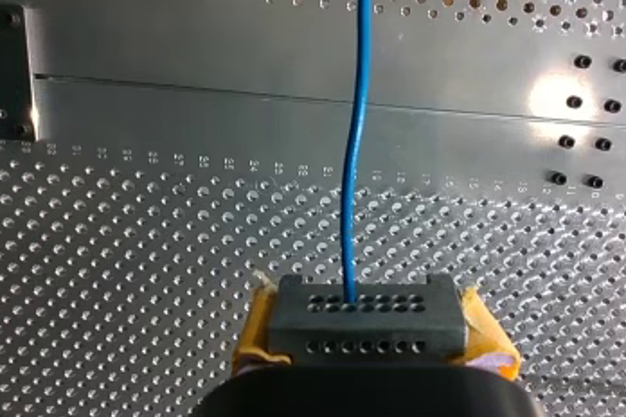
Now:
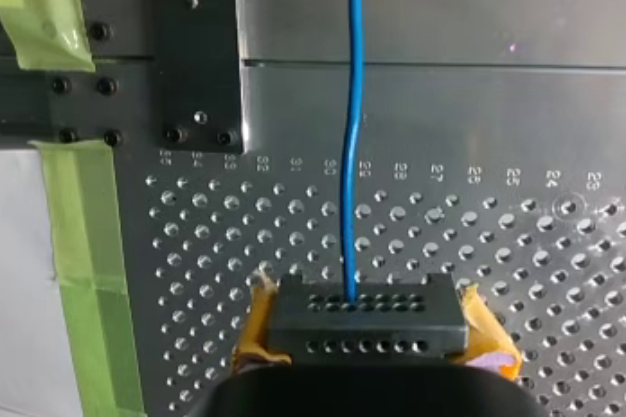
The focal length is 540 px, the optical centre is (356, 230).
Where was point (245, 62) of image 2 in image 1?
[36, 75]
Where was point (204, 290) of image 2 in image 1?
[9, 245]
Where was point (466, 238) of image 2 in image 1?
[203, 204]
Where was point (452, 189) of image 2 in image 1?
[190, 171]
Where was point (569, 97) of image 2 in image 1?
[259, 113]
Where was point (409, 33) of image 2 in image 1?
[152, 63]
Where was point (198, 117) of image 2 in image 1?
[0, 114]
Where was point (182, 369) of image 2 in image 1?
out of view
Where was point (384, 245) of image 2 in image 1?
[146, 209]
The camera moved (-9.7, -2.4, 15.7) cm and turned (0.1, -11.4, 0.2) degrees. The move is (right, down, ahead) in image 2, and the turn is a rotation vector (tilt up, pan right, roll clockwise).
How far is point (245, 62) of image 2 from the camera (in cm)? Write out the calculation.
Match in image 1: (36, 75)
Lens distortion: small
Without the rotation = (36, 75) rotated by (-0.1, 11.4, -0.2) degrees = (167, 91)
Disparity in x = 167 - 245 = -78 px
Pixels from centre = 167 - 356 = -189 px
Depth = (focal length · move right - pixels from centre · move ahead) / disparity = (540 · (-9.7) - (-189) · 15.7) / (-78) = (-5238 - (-2967.3)) / (-78) = -2270.7 / (-78) = 29.1 cm
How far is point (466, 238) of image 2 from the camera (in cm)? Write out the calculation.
Match in image 1: (203, 204)
Lens distortion: small
Without the rotation = (203, 204) rotated by (-0.1, 11.4, -0.2) degrees = (314, 206)
Disparity in x = 314 - 466 = -152 px
Pixels from centre = 314 - 356 = -42 px
Depth = (focal length · move right - pixels from centre · move ahead) / disparity = (540 · (-9.7) - (-42) · 15.7) / (-152) = (-5238 - (-659.4)) / (-152) = -4578.6 / (-152) = 30.1 cm
